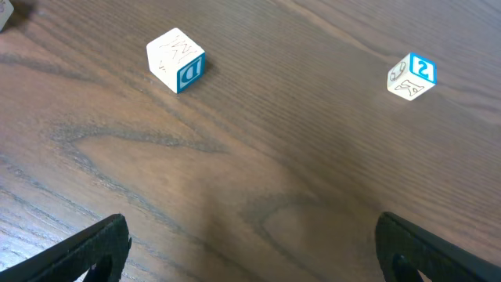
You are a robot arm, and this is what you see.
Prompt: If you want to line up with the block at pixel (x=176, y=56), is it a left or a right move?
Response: left

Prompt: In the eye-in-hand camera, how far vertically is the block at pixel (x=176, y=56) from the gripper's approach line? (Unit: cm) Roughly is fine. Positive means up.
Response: +5

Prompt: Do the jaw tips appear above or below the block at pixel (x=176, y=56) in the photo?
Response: below

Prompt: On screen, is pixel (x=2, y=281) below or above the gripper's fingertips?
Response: below

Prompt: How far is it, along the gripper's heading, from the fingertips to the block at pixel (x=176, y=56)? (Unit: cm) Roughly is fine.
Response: 11

